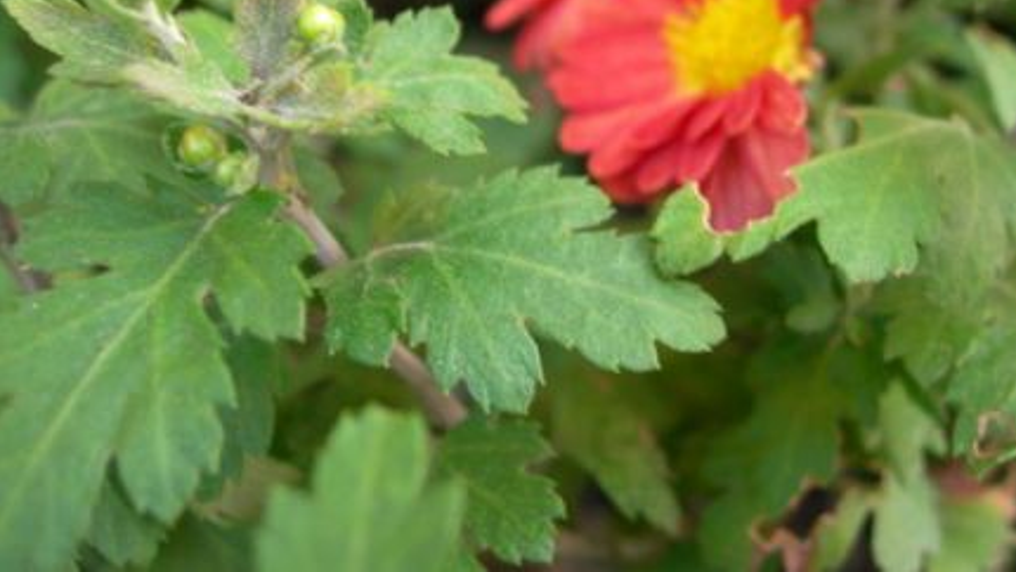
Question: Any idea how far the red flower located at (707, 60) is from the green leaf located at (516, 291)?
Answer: Measured point to point, the red flower located at (707, 60) and the green leaf located at (516, 291) are 5 cm apart.

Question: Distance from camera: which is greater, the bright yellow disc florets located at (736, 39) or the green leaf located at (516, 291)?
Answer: Ranking the bright yellow disc florets located at (736, 39) and the green leaf located at (516, 291) by depth, the farther comes out as the bright yellow disc florets.

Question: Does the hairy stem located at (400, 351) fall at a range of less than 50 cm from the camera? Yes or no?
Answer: yes

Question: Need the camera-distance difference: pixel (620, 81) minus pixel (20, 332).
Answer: Pixel (620, 81) is more remote from the camera than pixel (20, 332) by 5 cm.

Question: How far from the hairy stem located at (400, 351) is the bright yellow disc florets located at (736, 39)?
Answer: The actual distance between the bright yellow disc florets located at (736, 39) and the hairy stem located at (400, 351) is close to 5 cm.

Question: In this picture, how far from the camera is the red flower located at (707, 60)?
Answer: The distance from the camera to the red flower located at (707, 60) comes out to 27 cm.

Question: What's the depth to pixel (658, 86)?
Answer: The estimated depth of pixel (658, 86) from the camera is 27 cm.

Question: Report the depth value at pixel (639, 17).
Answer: Seen from the camera, pixel (639, 17) lies at a depth of 28 cm.

